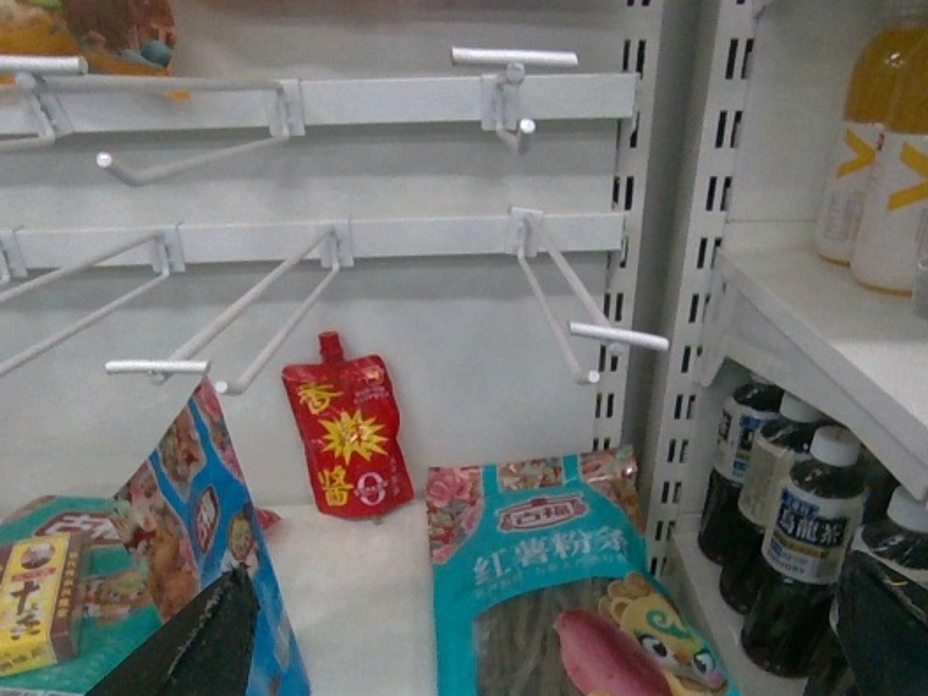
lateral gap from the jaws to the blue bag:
Left by 13.6 cm
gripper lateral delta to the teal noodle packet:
Right by 6.8 cm
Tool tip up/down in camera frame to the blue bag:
Down
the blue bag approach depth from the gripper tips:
23.8 cm
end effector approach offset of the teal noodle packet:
23.5 cm
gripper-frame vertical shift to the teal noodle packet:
Down by 28.0 cm
